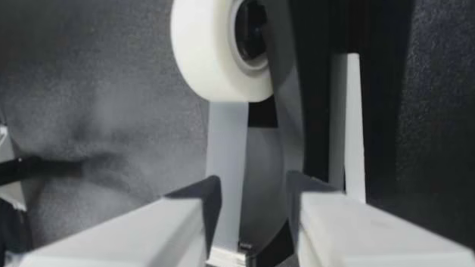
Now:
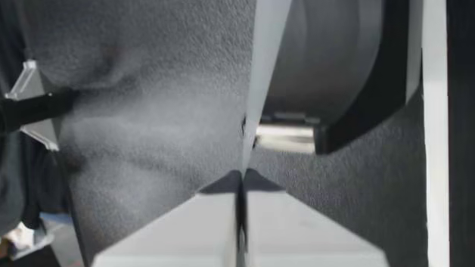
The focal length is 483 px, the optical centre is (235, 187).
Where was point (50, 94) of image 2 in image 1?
[20, 160]
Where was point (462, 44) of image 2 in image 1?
[377, 171]
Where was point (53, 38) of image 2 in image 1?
[25, 109]
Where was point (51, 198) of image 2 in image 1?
[17, 239]
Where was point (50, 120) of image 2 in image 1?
[19, 183]
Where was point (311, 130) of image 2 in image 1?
[244, 255]
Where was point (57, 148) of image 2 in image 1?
[24, 208]
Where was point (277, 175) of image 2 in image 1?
hidden
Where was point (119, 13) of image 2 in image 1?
[87, 98]
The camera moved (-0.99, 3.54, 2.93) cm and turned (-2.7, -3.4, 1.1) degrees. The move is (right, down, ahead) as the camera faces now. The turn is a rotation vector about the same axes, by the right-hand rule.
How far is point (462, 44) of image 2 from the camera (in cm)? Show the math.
In image 1: (377, 171)
Lens distortion: small
With the camera's turn undone = (377, 171) rotated by (2.7, 3.4, -1.1) degrees = (409, 145)
Disparity in y = 145 - 44 = 101 px
Pixels from centre = 145 - 187 = -42 px
Depth = (focal length * move down - pixels from centre * move ahead) / disparity = (483 * 3.54 - (-42) * 2.93) / 101 = (1709.82 - (-123.06)) / 101 = 1832.88 / 101 = 18.1 cm
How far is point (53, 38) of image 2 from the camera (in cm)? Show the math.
In image 1: (25, 109)
Lens distortion: small
With the camera's turn undone = (25, 109) rotated by (2.7, 3.4, -1.1) degrees = (55, 91)
Disparity in y = 91 - 38 = 53 px
Pixels from centre = 91 - 187 = -96 px
Depth = (focal length * move down - pixels from centre * move ahead) / disparity = (483 * 3.54 - (-96) * 2.93) / 53 = (1709.82 - (-281.28)) / 53 = 1991.1 / 53 = 37.6 cm
